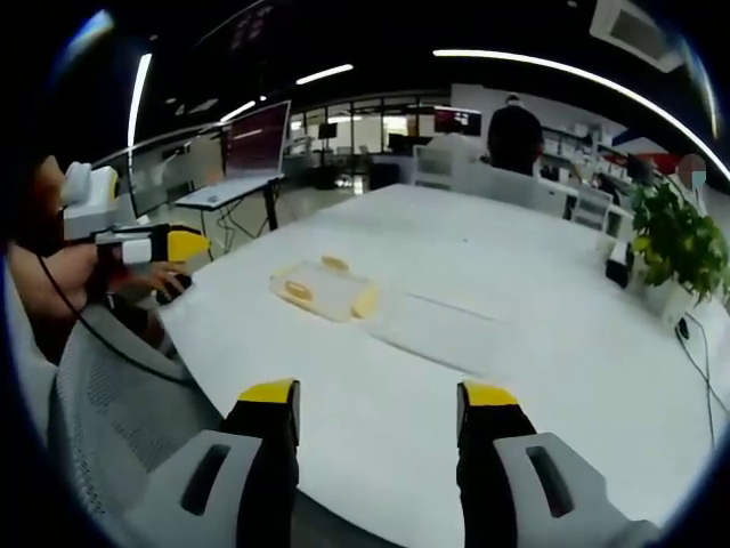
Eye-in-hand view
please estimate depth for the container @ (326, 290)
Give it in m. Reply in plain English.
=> Close to 0.396 m.
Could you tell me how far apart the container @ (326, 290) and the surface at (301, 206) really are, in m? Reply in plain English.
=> 3.821 m or so.
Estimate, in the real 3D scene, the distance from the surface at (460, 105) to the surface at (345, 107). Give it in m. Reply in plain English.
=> About 2.773 m, straight-line.
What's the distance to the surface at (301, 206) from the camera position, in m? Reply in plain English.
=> Estimated at 3.826 m.
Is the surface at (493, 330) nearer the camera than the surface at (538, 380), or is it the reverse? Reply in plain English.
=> The surface at (538, 380).
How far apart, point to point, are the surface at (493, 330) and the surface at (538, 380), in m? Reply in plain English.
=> 0.102 m or so.
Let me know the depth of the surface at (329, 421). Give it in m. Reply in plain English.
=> Roughly 0.207 m.
